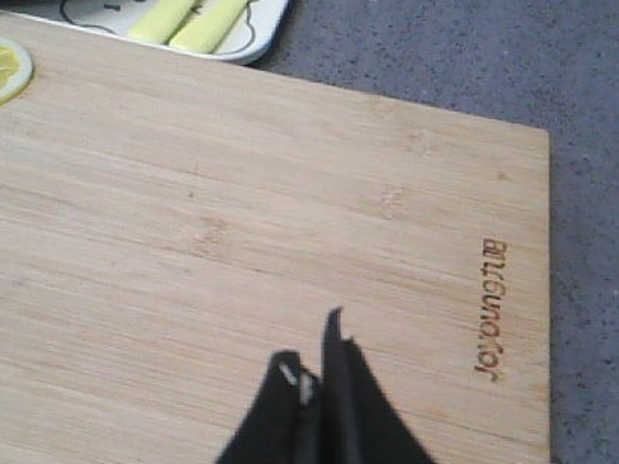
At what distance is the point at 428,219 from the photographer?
329mm

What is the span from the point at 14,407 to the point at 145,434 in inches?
1.79

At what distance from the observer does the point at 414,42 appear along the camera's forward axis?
17.73 inches

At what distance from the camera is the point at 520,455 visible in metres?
0.259

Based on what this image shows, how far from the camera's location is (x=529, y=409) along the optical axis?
0.272m

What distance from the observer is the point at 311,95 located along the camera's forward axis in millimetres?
377

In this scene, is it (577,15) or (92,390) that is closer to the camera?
(92,390)

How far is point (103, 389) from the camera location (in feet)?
0.854

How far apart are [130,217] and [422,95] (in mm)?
188

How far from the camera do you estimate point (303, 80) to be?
1.260ft

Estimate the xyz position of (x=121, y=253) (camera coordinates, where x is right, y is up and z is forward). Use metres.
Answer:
(-0.076, -0.009, 0.299)

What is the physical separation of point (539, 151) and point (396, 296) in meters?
0.122

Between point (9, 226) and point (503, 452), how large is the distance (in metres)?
0.209

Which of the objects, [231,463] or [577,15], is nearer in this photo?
[231,463]

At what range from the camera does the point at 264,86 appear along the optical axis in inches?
14.87

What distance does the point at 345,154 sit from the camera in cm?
35.1

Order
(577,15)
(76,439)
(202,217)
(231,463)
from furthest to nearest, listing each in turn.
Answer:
(577,15) > (202,217) > (76,439) > (231,463)

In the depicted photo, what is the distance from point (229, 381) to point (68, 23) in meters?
0.257

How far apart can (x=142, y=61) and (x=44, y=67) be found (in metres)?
0.048

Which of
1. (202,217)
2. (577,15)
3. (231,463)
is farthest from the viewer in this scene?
(577,15)

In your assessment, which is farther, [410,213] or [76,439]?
[410,213]

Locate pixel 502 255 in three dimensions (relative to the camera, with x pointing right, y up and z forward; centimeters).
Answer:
(8.2, -1.0, 31.9)

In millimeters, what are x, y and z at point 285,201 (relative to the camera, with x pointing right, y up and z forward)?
(-11, 14, 327)
